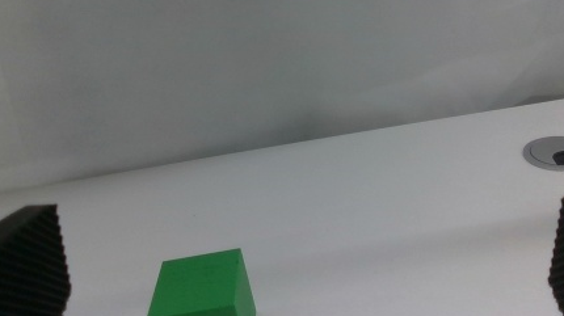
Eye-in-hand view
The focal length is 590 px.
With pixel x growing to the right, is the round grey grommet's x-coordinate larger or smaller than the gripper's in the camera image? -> Larger
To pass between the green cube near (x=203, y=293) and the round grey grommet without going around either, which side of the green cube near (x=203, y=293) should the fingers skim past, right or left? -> Right
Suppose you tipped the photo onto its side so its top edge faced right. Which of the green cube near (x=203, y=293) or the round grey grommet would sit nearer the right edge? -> The round grey grommet
